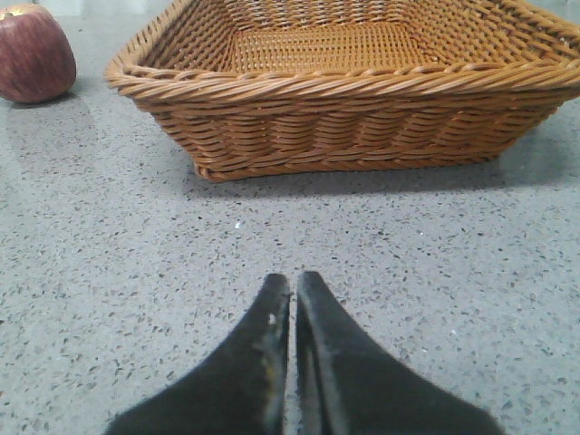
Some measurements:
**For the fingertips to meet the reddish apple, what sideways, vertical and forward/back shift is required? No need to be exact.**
The fingertips need to go 18 centimeters to the left, 5 centimeters up and 25 centimeters forward.

